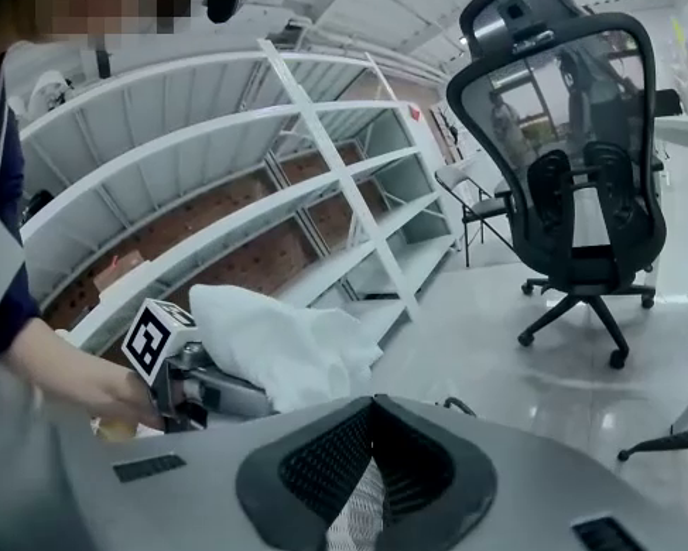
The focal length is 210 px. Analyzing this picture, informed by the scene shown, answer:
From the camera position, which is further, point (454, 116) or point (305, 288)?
point (454, 116)

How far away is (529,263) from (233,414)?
2.608ft

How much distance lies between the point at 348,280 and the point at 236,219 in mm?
1085

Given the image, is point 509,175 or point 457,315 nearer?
point 509,175

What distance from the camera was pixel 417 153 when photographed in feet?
5.325

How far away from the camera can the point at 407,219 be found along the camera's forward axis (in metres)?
1.377

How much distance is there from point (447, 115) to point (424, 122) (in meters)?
1.806

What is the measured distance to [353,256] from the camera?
111.1cm

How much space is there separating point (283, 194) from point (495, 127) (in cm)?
79.9

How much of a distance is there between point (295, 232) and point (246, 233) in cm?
41.7

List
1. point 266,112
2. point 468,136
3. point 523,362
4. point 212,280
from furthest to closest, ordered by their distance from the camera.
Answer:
point 468,136, point 212,280, point 266,112, point 523,362

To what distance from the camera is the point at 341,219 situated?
1.869 meters

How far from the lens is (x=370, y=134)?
6.074 feet

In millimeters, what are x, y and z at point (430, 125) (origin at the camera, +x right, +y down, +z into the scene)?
(1380, -2601, 3070)

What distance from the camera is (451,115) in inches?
113.51

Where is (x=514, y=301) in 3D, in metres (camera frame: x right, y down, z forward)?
(0.904, 0.129, 0.916)

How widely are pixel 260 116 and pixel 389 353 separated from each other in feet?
4.511

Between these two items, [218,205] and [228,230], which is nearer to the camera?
[228,230]

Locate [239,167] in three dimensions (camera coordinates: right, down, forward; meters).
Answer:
(-0.691, -0.703, 1.288)

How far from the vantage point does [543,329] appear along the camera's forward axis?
67.5 cm

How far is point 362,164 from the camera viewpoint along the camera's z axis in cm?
119.9

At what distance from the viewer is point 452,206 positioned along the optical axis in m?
1.787

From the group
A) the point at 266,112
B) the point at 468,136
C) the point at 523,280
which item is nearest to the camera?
the point at 266,112
